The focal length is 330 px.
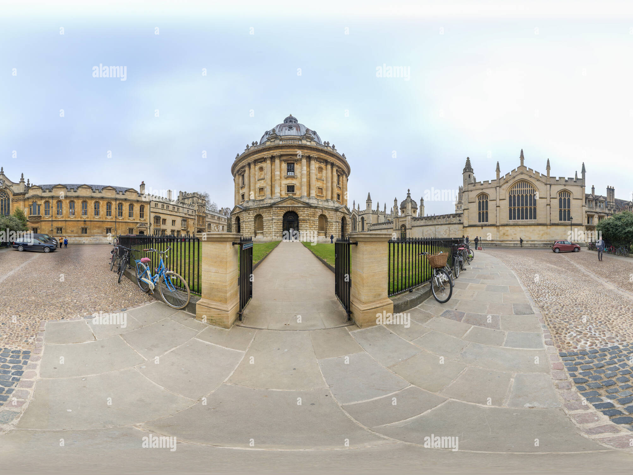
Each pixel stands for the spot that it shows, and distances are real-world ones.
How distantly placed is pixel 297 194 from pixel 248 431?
1661 inches

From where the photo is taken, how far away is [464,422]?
3537 millimetres

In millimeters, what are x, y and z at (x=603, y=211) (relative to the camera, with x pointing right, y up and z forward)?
(45814, 4223, 55228)

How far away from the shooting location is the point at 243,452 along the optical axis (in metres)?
3.02

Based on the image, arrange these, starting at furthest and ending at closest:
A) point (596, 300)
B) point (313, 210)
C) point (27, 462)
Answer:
point (313, 210)
point (596, 300)
point (27, 462)

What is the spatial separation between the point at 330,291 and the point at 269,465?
18.3 feet

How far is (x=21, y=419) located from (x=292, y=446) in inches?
113

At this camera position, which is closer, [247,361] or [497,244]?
[247,361]

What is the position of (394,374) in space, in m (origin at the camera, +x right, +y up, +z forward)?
(1.04, -1.86, 4.52)

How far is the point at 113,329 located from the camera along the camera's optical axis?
18.2 feet

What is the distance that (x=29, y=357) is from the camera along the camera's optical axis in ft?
14.8

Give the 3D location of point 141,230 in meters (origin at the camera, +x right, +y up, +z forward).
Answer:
(-29.20, 1.15, 52.63)

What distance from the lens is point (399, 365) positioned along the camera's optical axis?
4746 mm

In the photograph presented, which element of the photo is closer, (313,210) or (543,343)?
(543,343)

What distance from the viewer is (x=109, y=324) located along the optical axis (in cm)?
578

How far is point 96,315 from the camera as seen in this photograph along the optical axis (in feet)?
20.2

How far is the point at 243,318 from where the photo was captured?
20.5 feet

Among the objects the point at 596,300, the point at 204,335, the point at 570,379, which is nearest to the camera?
the point at 570,379

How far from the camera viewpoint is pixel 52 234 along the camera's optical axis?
46653 mm

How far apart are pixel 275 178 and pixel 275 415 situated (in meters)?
42.9

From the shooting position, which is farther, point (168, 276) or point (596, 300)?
point (596, 300)

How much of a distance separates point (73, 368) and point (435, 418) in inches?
182

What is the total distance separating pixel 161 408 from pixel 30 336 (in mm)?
3435
